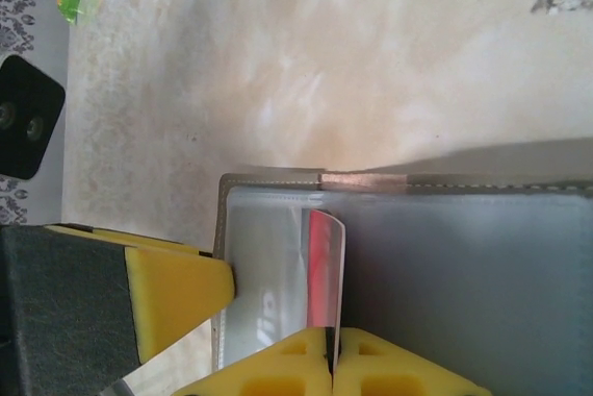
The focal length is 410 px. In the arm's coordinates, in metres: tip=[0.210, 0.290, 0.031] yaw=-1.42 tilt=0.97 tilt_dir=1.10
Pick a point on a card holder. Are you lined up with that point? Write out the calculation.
Card holder: pixel (478, 286)
Where the gripper would land if lowered straight down: (390, 335)
Offset right in the picture ≈ 0.025 m
Offset up in the picture ≈ 0.015 m
Picture right, in the arm's axes = (cos(yaw), sin(yaw)) = (cos(-1.42), sin(-1.42)) = (0.150, -0.989)
Picture up, in the arm's axes = (-sin(yaw), cos(yaw)) = (0.989, 0.150)
Move = offset right × picture right + offset up × picture up = 0.025 × (0.150, -0.989) + 0.015 × (0.989, 0.150) = (0.019, -0.022) m
New position = tip + move = (0.210, 0.290) + (0.019, -0.022) = (0.229, 0.268) m
Distance to move = √(0.019² + (-0.022)²) = 0.029 m
Lined up (within 0.02 m)? 0.029 ≥ 0.02, so no
